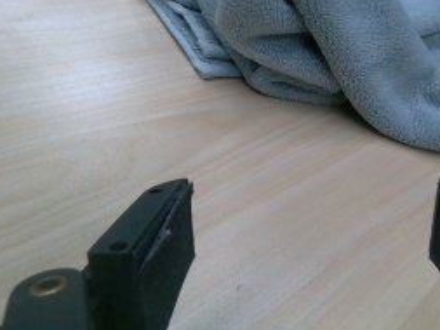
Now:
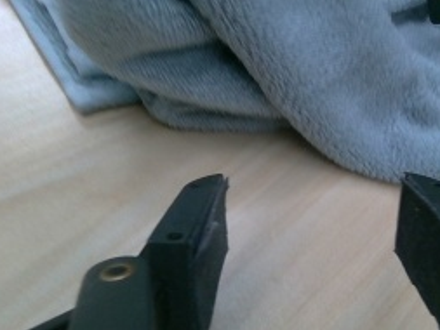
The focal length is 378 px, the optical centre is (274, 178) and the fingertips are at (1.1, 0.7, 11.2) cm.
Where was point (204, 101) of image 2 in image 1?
[290, 70]
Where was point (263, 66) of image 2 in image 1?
[333, 47]
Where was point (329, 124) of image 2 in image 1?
[372, 93]
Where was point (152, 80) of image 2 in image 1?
[260, 54]
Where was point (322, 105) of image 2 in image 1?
[368, 78]
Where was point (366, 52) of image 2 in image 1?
[398, 48]
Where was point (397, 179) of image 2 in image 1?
[419, 143]
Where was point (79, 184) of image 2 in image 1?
[204, 116]
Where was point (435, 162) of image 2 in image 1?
out of view
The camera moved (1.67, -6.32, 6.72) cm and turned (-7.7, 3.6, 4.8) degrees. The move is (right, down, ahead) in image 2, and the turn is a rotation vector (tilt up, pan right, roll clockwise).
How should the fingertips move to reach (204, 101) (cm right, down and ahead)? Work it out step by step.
Match in image 1: (290, 70)
Lens distortion: small
Corrected for the turn = (290, 70) rotated by (7.7, -3.6, -4.8) degrees = (255, 13)
Shift in y = 13 - 101 = -88 px
Pixels from centre = 13 - 178 = -165 px
Depth = (focal length × move down - pixels from centre × move ahead) / shift = (378 × (-6.32) - (-165) × 6.72) / (-88) = (-2388.96 - (-1108.8)) / (-88) = -1280.16 / (-88) = 14.5 cm
Right of the camera = (x - centre x) × depth / focal length = (204 - 274) × 14.5 / 378 = -2.7 cm
Down from the camera = (y - centre y) × depth / focal length = (101 - 178) × 14.5 / 378 = -3.0 cm
Offset = (right, down, depth) - fingertips = (-2.7, -3.0, 14.5) - (1.1, 0.7, 11.2) = (-3.8, -3.7, 3.3) cm
Between the fingers? no
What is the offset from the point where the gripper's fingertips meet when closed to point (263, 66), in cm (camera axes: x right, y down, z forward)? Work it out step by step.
Match in image 1: (333, 47)
Lens distortion: small
Corrected for the turn = (333, 47) rotated by (7.7, -3.6, -4.8) degrees = (298, -16)
Shift in y = -16 - 66 = -82 px
Pixels from centre = -16 - 178 = -194 px
Depth = (focal length × move down - pixels from centre × move ahead) / shift = (378 × (-6.32) - (-194) × 6.72) / (-82) = (-2388.96 - (-1303.68)) / (-82) = -1085.28 / (-82) = 13.2 cm
Right of the camera = (x - centre x) × depth / focal length = (263 - 274) × 13.2 / 378 = -0.4 cm
Down from the camera = (y - centre y) × depth / focal length = (66 - 178) × 13.2 / 378 = -3.9 cm
Offset = (right, down, depth) - fingertips = (-0.4, -3.9, 13.2) - (1.1, 0.7, 11.2) = (-1.5, -4.6, 2.0) cm
Between the fingers? no
